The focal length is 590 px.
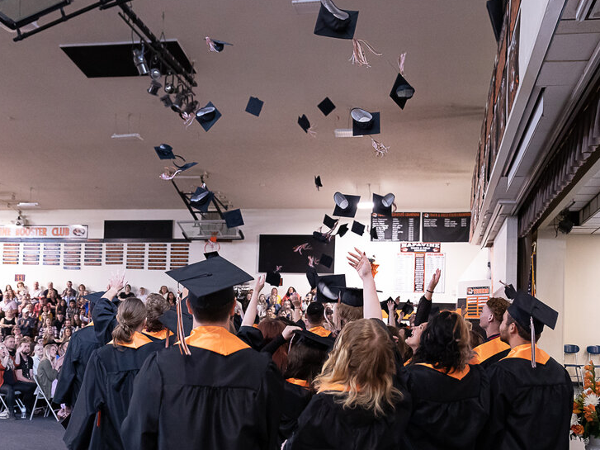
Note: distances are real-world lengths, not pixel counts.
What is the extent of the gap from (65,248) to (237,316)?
13.9 meters

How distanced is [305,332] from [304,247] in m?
12.9

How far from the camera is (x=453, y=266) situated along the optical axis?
607 inches

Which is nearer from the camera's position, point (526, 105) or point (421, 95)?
point (526, 105)

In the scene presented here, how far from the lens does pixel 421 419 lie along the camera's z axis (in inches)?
107

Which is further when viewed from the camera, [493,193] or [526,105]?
[493,193]

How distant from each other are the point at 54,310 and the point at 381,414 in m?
15.6

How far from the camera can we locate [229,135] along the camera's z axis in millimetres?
10007

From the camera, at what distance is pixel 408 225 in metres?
15.7

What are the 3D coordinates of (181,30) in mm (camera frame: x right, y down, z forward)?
(-1279, -2102, 6421)

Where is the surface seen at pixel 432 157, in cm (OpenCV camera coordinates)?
(242, -123, 1079)

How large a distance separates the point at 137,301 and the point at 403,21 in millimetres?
4059

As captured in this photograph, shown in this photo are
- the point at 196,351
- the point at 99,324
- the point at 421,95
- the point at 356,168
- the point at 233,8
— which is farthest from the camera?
the point at 356,168

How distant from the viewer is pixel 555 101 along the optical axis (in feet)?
13.0

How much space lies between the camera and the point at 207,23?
6230mm

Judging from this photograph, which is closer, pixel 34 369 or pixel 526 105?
pixel 526 105

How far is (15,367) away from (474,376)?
303 inches

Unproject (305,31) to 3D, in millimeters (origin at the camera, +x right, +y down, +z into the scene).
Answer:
(62, -2064, 6332)

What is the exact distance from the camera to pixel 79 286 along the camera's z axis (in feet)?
55.4

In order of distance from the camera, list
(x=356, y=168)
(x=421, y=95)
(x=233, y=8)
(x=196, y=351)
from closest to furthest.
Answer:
(x=196, y=351) < (x=233, y=8) < (x=421, y=95) < (x=356, y=168)

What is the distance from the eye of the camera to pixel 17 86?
8135 millimetres

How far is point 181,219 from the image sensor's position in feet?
56.2

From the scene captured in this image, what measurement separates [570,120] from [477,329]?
263 cm
